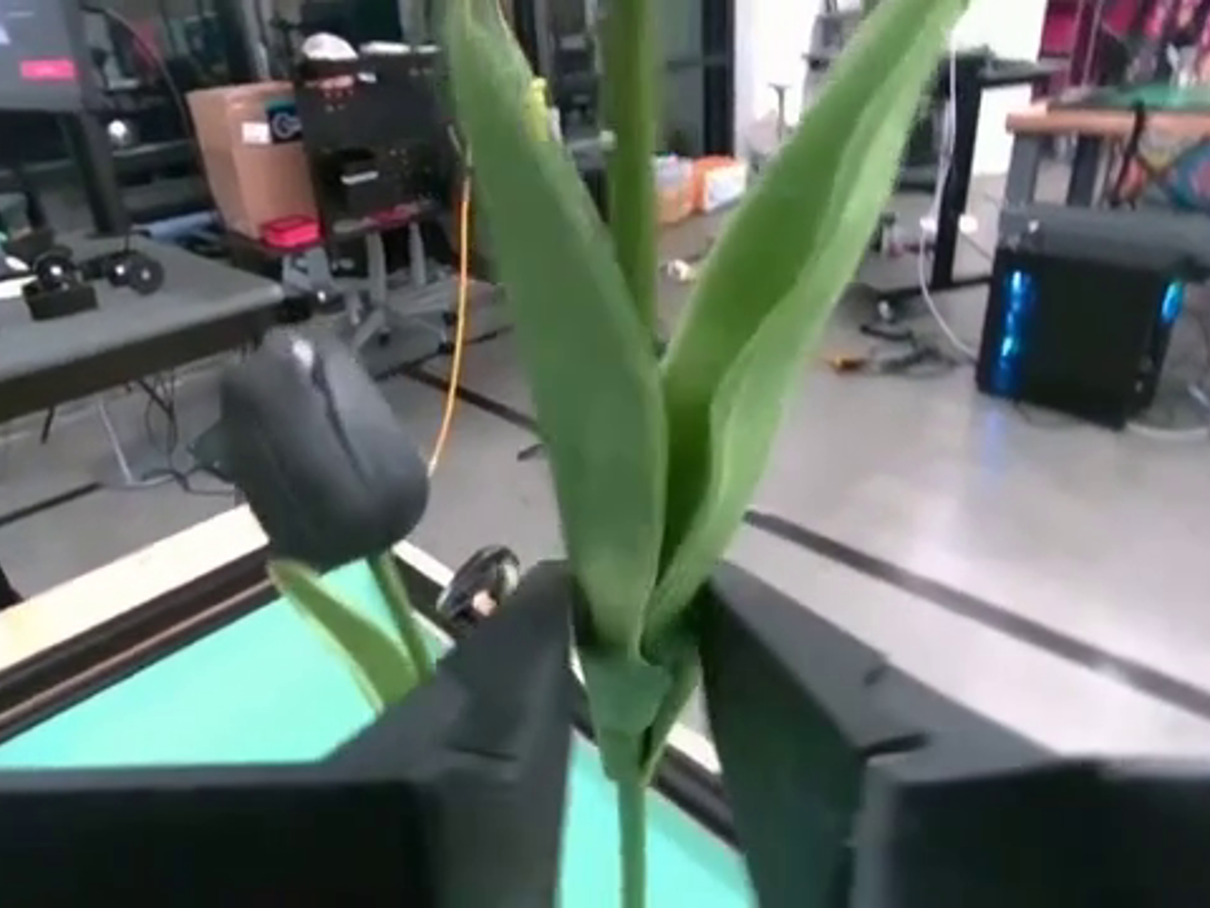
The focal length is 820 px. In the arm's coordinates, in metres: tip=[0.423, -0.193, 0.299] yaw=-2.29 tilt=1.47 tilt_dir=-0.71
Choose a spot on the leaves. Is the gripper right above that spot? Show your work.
Leaves: at (618, 641)
Where the gripper would land: (652, 593)
Gap right in the picture ≈ -0.006 m
Gap up in the picture ≈ -0.009 m
Picture right, in the arm's axes = (cos(yaw), sin(yaw)) = (cos(-2.29), sin(-2.29)) = (-0.659, -0.752)
Picture up, in the arm's axes = (-sin(yaw), cos(yaw)) = (0.752, -0.659)
Move = gap right * picture right + gap up * picture up = -0.006 * (-0.659, -0.752) + (-0.009) * (0.752, -0.659) = (-0.003, 0.010) m
Goal = tip + move = (0.423, -0.193) + (-0.003, 0.010) = (0.420, -0.183) m
Distance to move = sqrt((-0.003)^2 + 0.010^2) = 0.010 m
Lined up (within 0.02 m)? 0.010 < 0.02, so yes
